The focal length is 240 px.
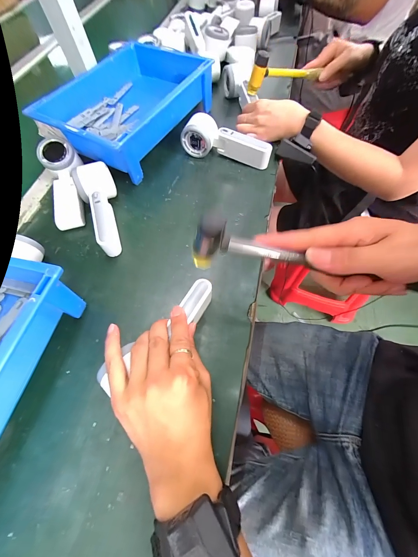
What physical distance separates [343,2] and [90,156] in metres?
0.924

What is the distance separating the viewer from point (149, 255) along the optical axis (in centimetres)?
37.2

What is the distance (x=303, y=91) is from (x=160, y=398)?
3.889ft

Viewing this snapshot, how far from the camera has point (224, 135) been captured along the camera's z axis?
423 millimetres

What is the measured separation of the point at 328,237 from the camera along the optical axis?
0.202 metres

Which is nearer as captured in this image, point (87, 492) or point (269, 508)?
point (87, 492)

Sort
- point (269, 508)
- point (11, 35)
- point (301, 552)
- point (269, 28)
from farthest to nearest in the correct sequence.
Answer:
point (11, 35) → point (269, 28) → point (269, 508) → point (301, 552)

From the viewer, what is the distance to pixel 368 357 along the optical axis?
414 mm

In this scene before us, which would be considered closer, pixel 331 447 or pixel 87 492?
pixel 87 492

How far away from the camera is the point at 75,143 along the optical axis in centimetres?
41.8

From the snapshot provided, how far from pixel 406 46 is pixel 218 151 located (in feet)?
1.115

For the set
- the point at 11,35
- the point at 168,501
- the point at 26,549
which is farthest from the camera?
the point at 11,35

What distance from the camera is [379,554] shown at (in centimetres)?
29.1

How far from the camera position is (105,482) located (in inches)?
9.63

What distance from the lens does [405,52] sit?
1.243 ft

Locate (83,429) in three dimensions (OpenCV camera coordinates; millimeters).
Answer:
(-143, 172, 268)

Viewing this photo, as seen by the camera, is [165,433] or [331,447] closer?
[165,433]

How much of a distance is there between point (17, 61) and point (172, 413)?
1.952 meters

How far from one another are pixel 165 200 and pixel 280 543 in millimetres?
521

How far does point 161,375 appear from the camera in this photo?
0.201 metres

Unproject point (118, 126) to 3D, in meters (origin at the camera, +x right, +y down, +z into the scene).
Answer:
(-0.174, -0.291, 0.450)

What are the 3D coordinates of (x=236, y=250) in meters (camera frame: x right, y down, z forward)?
(0.025, -0.026, 0.216)

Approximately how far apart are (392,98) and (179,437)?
1.885 feet
